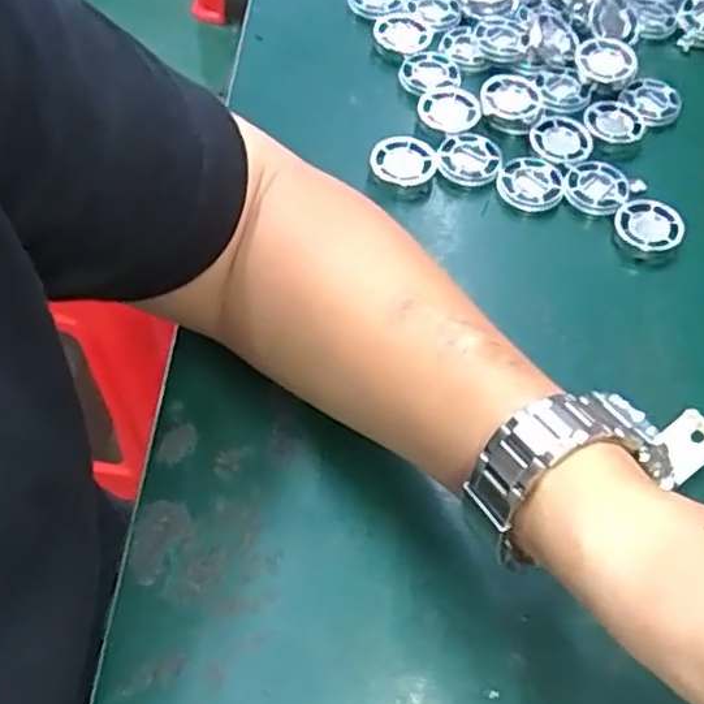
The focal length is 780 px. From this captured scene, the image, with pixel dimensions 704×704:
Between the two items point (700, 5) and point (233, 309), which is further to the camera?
point (700, 5)

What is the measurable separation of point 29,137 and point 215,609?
20.0 cm

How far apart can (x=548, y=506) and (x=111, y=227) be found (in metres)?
0.18

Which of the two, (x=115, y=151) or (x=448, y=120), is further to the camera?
(x=448, y=120)

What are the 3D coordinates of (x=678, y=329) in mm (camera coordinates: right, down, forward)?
(185, -12, 438)

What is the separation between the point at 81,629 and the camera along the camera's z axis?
0.32 metres

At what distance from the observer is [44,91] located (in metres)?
0.25

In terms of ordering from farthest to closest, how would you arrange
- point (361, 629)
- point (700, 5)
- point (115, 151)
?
point (700, 5), point (361, 629), point (115, 151)

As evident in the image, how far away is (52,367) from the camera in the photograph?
0.925 ft

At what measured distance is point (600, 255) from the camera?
0.46 m

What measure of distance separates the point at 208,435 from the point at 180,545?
59 mm

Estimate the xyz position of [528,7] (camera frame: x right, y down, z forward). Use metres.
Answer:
(0.123, -0.235, 0.564)

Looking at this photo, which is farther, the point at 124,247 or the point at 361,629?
the point at 361,629

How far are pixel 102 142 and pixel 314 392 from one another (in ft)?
0.41

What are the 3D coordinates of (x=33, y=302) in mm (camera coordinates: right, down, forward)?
(-106, -16, 268)

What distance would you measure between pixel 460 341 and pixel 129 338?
56.8 centimetres

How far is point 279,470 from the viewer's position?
1.222ft

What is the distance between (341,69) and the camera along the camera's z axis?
0.55 metres

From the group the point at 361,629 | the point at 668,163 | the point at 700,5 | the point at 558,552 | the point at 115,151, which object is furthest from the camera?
the point at 700,5

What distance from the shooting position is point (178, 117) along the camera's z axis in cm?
30.0

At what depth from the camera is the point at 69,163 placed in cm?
26.3

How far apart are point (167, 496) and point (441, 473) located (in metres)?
0.15

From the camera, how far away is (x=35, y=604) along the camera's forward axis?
0.28m
